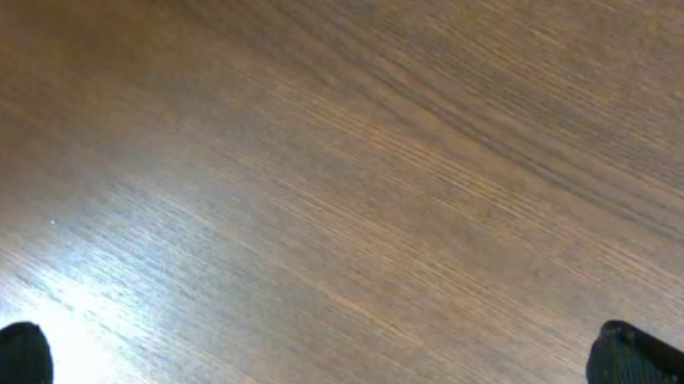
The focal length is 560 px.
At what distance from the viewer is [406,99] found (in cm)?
27.7

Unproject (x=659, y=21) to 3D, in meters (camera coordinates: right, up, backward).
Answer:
(0.141, 0.076, -0.244)

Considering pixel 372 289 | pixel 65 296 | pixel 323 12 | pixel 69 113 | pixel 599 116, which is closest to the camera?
pixel 599 116

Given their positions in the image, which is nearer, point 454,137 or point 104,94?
point 454,137

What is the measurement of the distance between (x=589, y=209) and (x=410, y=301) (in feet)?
0.328

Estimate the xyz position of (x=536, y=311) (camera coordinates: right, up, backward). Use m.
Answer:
(0.096, -0.059, -0.282)

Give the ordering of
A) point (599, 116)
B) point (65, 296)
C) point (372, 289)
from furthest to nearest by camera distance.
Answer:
point (65, 296) > point (372, 289) > point (599, 116)

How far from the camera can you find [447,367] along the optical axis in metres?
0.299

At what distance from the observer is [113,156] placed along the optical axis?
0.326m

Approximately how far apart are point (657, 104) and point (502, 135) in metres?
0.069

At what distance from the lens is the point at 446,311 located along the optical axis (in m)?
0.293

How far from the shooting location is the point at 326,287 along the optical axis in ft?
1.010

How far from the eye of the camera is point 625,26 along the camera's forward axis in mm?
247

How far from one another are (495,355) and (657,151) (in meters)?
0.127

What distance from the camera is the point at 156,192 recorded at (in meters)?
0.323

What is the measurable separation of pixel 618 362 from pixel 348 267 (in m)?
0.216

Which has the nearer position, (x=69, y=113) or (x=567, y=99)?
(x=567, y=99)

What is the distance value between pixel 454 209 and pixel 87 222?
221 mm

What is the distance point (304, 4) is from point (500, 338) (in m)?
0.199

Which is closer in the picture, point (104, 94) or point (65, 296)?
point (104, 94)

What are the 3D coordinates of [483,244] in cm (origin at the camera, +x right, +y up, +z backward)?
(7.1, -2.6, -28.2)

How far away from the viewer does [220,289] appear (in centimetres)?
32.4

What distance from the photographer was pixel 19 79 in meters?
0.332
